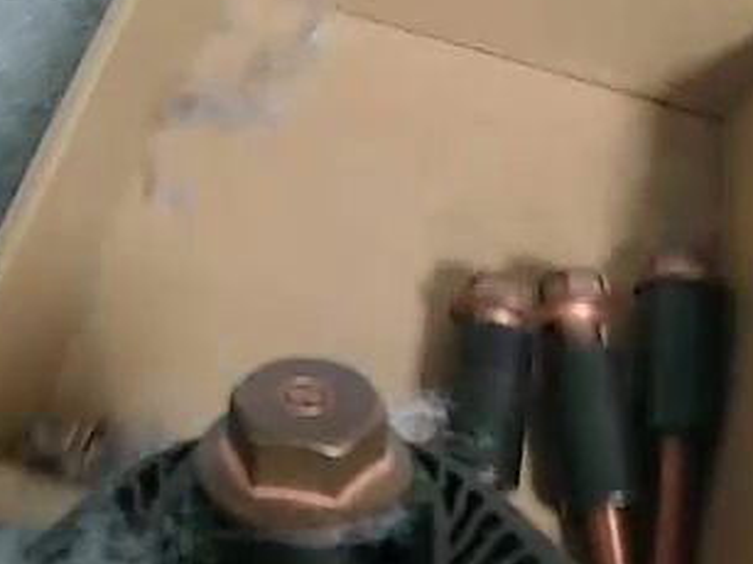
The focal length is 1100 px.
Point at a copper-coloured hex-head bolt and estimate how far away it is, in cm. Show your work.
Position in the image: (305, 452)
Edge pixels: (211, 494), (384, 408)
Size in pixels = √((384 - 211)² + (494 - 408)²) = 193 px
Physical size ≈ 1.9 cm
Depth = focal length · physical size / size in pixels = 1100 · 1.9 / 193 = 10.8 cm
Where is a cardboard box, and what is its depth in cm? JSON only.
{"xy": [496, 89], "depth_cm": 29.4}
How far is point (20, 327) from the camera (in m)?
0.209
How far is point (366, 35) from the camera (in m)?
0.296
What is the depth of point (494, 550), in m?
0.105
